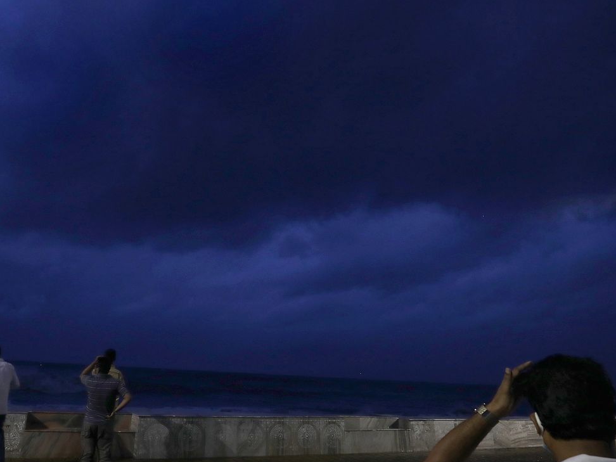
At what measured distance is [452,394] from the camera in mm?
78752

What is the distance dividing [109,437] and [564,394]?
20.9 ft

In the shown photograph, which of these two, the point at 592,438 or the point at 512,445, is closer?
the point at 592,438

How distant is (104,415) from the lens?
6.55 m

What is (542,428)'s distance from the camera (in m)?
1.82

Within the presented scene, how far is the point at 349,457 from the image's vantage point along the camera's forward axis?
1068cm

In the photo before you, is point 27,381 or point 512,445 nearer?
point 512,445

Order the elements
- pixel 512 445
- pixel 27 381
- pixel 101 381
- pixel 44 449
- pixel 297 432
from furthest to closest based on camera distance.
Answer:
1. pixel 27 381
2. pixel 512 445
3. pixel 297 432
4. pixel 44 449
5. pixel 101 381

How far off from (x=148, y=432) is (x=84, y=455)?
2.84m

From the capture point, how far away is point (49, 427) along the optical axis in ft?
32.6

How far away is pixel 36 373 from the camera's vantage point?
45.5 m

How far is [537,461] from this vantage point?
1222 centimetres

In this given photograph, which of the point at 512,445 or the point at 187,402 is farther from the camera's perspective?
the point at 187,402

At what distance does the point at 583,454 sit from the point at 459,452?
14.3 inches

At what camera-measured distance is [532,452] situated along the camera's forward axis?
44.0 feet

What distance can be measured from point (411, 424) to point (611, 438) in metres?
11.3

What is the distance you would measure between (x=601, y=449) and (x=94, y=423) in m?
6.36

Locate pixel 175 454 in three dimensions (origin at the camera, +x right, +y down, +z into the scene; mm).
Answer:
(-2491, 4192, 9226)

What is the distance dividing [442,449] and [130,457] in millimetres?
8575

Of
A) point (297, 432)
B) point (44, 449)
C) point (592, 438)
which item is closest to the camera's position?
point (592, 438)

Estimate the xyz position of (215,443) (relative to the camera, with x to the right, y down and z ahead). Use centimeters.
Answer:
(-182, 413, 966)

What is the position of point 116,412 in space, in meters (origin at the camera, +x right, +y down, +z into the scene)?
(-2.72, 2.58, 6.89)

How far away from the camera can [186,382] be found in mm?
58835
